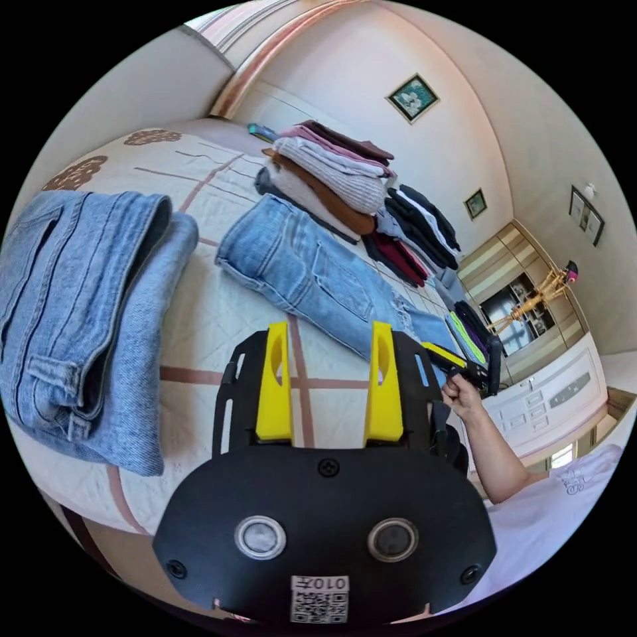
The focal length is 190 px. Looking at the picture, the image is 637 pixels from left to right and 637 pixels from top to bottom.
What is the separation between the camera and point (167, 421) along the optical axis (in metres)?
0.135

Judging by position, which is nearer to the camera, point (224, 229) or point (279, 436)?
point (279, 436)

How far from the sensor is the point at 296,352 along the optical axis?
0.919 ft

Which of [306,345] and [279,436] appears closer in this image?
[279,436]

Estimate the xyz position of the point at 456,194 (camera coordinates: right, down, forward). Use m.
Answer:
(2.578, -2.474, 2.426)

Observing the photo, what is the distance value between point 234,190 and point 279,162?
15.6 centimetres

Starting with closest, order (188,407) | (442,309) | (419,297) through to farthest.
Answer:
(188,407) < (419,297) < (442,309)

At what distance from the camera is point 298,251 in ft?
1.107

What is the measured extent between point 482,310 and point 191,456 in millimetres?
5321

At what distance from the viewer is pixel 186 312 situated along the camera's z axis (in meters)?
0.207

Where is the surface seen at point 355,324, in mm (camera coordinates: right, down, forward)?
(62, 0, 324)

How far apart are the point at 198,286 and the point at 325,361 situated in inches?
9.12

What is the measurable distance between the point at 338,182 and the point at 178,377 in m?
0.627

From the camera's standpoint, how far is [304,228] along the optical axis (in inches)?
15.60

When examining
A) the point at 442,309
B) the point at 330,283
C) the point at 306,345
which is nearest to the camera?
the point at 306,345

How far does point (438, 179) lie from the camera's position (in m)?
2.233

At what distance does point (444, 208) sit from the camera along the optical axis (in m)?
2.712

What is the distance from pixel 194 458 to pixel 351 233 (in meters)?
0.787

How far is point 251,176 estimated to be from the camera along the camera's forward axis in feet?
1.763

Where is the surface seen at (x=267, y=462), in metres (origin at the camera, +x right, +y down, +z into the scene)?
(-0.017, 0.043, 0.047)

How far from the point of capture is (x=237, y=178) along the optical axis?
1.554 feet

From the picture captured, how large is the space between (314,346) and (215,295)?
0.175m

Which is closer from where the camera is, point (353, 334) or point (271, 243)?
point (271, 243)
